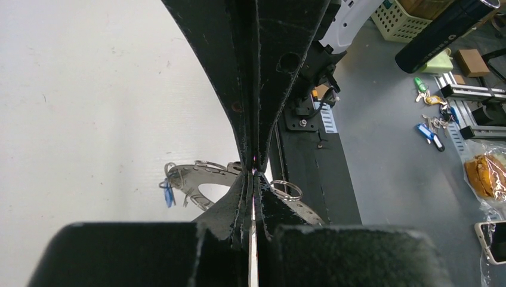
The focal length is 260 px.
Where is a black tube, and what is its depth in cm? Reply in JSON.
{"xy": [464, 13], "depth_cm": 54.0}
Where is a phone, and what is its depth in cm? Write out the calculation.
Location: (490, 230)
Edges: (490, 222), (490, 262)
Size in the image = 262 - 222 = 40 px
Real size ≈ 8.0 cm
Distance = focal length * real size / size in the image = 260 * 8.0 / 40 = 52.0 cm
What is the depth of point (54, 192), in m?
0.341
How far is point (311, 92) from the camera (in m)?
0.550
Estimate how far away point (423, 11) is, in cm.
63.9
